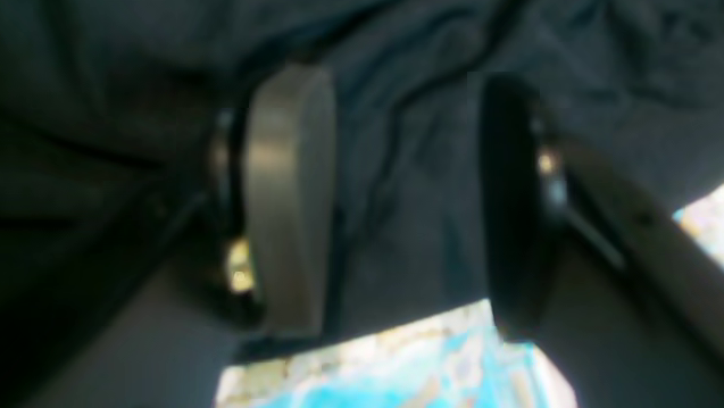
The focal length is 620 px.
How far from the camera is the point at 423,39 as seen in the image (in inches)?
7.68

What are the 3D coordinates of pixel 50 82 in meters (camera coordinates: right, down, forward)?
(-0.090, -0.036, 0.182)

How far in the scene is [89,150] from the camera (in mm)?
182

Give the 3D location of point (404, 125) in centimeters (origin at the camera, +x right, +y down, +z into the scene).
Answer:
(1.3, -2.4, 19.0)

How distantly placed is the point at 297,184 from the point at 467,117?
11.1cm

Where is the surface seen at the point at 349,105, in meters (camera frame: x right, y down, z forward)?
(-0.004, -0.031, 0.191)

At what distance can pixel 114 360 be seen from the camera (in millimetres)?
68

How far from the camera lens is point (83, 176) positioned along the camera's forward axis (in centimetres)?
18.1

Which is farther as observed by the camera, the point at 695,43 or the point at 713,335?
the point at 695,43

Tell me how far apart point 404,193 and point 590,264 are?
11.2 centimetres

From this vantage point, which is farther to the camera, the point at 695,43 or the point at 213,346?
the point at 695,43

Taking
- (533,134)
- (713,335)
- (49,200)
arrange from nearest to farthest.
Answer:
(713,335) → (533,134) → (49,200)

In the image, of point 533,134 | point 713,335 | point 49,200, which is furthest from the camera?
point 49,200

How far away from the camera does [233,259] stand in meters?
0.091

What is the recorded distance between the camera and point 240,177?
0.287 feet

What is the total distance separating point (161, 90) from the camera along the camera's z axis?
0.185 m

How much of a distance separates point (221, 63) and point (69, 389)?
0.462ft

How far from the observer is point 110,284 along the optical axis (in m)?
0.070

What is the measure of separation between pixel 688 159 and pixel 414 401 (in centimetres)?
11.7

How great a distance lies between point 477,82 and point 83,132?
0.387 ft

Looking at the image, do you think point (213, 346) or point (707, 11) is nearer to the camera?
point (213, 346)

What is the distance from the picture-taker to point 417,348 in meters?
0.185

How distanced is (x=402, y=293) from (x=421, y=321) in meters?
0.010
